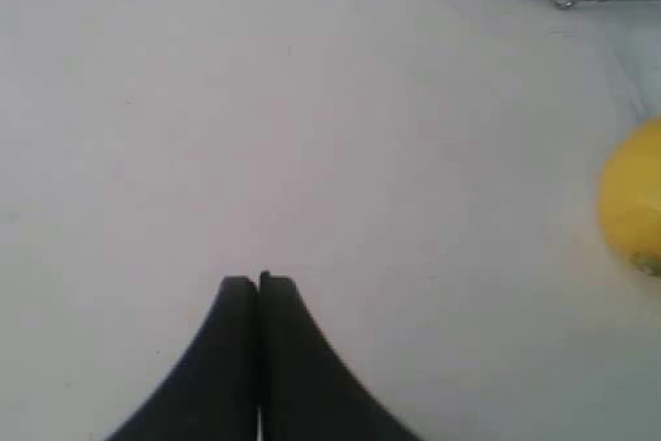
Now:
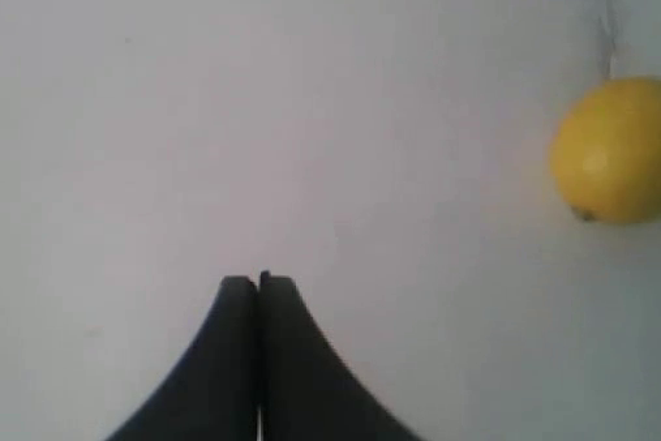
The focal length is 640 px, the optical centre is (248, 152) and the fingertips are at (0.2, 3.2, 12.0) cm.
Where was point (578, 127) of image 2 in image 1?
[626, 164]
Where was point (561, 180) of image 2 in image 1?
[608, 223]
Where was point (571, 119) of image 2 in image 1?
[616, 157]
